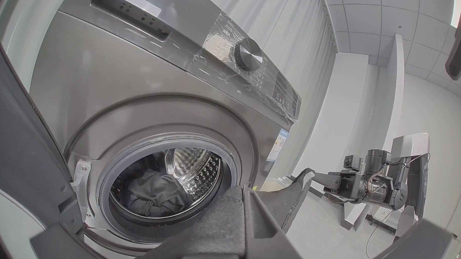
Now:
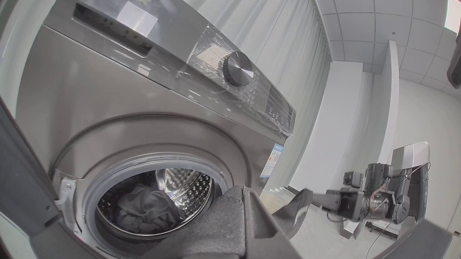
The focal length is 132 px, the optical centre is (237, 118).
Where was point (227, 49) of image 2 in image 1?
[238, 36]
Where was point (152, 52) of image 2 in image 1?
[170, 37]
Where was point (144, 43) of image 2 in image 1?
[159, 29]
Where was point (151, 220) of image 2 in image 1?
[161, 203]
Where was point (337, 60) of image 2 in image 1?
[343, 51]
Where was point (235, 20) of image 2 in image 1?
[240, 9]
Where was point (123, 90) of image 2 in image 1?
[142, 72]
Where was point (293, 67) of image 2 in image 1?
[298, 57]
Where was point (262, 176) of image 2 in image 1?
[268, 159]
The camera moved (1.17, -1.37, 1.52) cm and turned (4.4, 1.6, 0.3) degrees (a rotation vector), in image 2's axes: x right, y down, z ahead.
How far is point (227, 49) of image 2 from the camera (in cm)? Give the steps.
Same point in image 1: (238, 36)
Lens distortion: too large to triangulate
Estimated depth ~ 20.2 cm
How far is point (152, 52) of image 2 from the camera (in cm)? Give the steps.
Same point in image 1: (170, 37)
Lens distortion: too large to triangulate
Estimated depth ~ 13.2 cm
